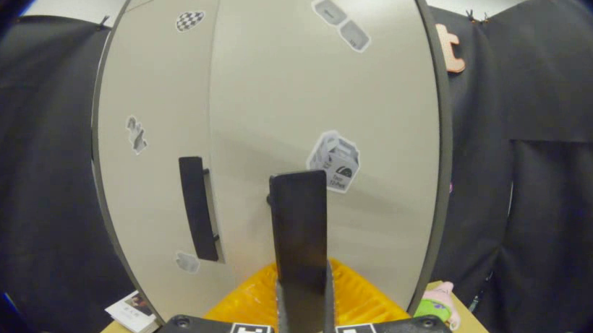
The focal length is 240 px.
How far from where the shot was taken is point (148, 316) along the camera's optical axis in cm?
42.3

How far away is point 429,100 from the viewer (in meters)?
0.221

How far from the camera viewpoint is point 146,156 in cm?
27.5

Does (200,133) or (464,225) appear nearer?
(200,133)

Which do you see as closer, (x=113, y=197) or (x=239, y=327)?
(x=239, y=327)

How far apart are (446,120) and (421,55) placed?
9.1 cm

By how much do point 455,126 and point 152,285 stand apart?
110.1 centimetres

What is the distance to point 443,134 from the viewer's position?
23.3 cm

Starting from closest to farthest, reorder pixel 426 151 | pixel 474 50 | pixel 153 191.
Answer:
pixel 426 151 < pixel 153 191 < pixel 474 50

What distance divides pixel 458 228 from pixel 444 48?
901 mm

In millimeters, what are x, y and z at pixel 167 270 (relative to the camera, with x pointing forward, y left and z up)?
(306, 217, -193)

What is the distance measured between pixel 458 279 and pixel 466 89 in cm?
102.2

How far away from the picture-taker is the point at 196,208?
0.248m

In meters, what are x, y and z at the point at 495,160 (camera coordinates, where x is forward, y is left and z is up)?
(0.742, -0.871, 0.038)

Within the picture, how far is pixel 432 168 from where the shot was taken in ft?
0.774

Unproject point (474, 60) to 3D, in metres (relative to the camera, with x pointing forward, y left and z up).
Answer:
(0.717, -0.797, 0.562)

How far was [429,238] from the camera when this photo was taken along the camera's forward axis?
25.5 centimetres

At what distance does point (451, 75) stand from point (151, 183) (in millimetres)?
1067

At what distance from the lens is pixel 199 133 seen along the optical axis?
265 millimetres

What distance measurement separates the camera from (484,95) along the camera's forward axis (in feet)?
2.380

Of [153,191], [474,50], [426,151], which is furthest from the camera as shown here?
[474,50]

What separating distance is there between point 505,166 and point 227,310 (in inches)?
46.23
